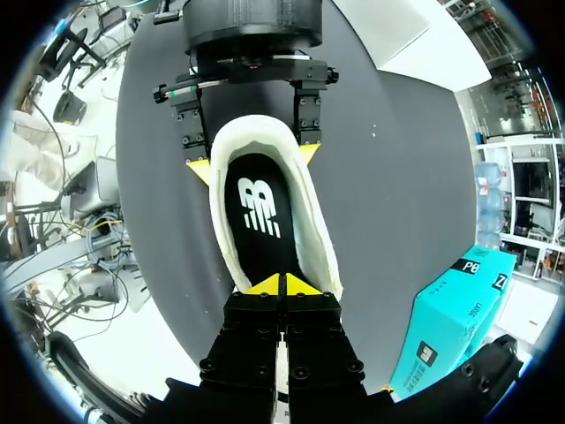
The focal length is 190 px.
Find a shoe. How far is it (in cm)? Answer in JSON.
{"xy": [267, 218], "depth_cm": 16.9}
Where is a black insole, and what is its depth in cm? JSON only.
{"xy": [258, 200], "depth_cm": 16.6}
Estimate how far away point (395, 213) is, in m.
0.234
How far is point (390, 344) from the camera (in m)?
0.267
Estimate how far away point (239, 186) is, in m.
0.163
